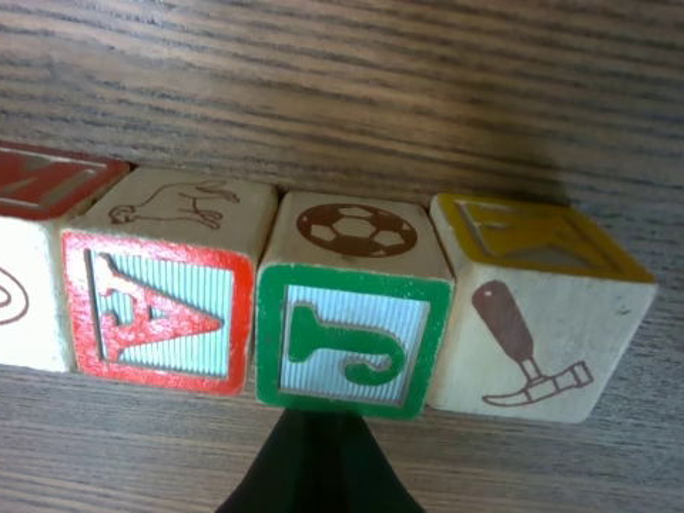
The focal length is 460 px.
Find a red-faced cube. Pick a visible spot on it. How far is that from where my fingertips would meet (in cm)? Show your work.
Where the fingertips would meet: at (319, 422), depth: about 9.5 cm
Red-faced cube: at (163, 247), depth: about 6.8 cm
Forward = object depth - fingertip depth = 6.8 - 9.5 = -2.7 cm
Right of the fingertips: about -2.3 cm
Down from the fingertips: about -3.5 cm
Straight-line distance = sqrt(forward^2 + right^2 + down^2) = sqrt((-2.7)^2 + (-2.3)^2 + (-3.5)^2) = 5.0 cm
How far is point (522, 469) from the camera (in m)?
0.133
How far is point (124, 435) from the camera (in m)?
0.135
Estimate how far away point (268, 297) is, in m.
0.071
